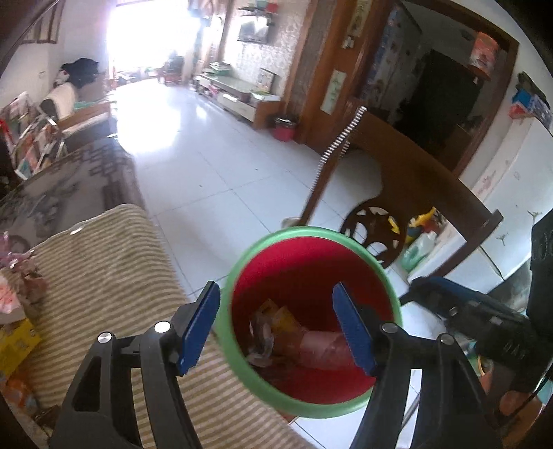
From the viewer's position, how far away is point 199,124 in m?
2.198

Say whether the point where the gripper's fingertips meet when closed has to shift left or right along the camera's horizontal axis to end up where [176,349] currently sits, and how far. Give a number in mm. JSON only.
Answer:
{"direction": "left", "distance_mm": 38}

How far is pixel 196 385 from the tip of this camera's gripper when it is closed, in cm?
16.8

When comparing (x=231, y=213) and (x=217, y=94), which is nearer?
(x=231, y=213)

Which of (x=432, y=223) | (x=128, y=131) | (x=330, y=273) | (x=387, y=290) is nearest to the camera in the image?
(x=387, y=290)

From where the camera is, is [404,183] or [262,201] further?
[262,201]

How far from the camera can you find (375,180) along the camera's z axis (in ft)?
6.994

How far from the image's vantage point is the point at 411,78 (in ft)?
6.503

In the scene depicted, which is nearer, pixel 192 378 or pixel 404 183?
pixel 192 378

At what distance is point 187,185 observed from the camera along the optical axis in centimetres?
146.0

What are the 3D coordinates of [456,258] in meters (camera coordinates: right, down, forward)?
(0.377, 0.055, 0.324)

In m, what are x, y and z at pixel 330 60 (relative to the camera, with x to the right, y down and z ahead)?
(0.531, -1.669, 1.512)

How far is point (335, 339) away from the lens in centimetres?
26.4

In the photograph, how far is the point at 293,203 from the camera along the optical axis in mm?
1568

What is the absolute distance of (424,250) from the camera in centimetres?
126.2

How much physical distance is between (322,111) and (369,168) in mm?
886

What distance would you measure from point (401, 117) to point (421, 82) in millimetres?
767

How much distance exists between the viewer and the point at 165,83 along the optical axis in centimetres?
333.8

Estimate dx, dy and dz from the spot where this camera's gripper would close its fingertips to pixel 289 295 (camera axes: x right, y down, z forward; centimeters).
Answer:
(2.6, 8.7, 26.8)

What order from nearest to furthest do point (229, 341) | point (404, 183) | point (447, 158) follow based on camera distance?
point (229, 341)
point (404, 183)
point (447, 158)

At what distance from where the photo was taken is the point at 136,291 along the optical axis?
0.755ft

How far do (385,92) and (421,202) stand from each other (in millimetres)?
2491

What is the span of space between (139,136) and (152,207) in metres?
1.278

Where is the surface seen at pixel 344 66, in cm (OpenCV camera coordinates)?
(63.7, -156.4, 146.9)

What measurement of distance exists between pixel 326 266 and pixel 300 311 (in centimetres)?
14.7

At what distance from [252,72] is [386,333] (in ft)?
10.721

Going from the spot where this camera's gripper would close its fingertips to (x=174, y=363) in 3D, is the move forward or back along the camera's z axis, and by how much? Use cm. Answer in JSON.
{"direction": "back", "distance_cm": 7.2}
